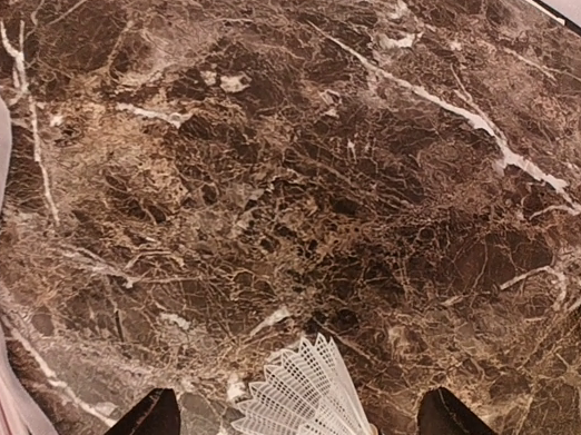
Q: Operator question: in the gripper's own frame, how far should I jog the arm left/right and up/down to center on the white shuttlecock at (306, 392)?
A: 0.4 cm to the right, 7.3 cm down.
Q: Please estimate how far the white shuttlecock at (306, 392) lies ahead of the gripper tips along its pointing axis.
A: 6.5 cm.
